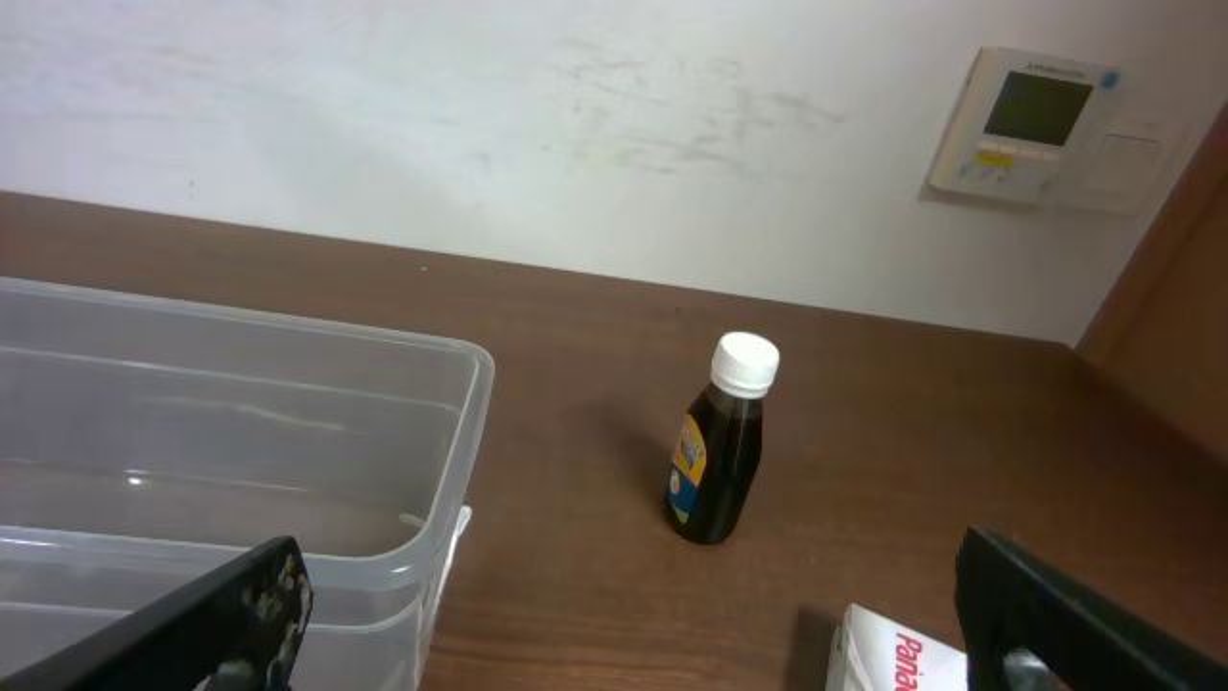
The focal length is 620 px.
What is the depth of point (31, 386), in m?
0.280
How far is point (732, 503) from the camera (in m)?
0.325
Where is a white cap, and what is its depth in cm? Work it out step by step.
Pixel: (749, 356)
Edge pixels: (714, 355), (774, 375)
Size in pixels = √((774 − 714)² + (375 − 355)²) = 63 px
Physical size ≈ 2.9 cm
Distance = focal length × physical size ÷ size in pixels = 620 × 2.9 ÷ 63 = 28.5 cm
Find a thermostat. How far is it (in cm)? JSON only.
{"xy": [1033, 102], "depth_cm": 57.5}
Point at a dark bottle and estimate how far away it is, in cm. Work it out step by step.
Pixel: (718, 444)
Edge pixels: (684, 424), (760, 450)
Size in pixels = √((760 − 684)² + (450 − 424)²) = 80 px
Physical size ≈ 4.0 cm
Distance = focal length × physical size ÷ size in pixels = 620 × 4.0 ÷ 80 = 31.0 cm
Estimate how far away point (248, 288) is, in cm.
50.1
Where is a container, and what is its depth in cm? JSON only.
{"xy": [215, 428], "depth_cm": 29.6}
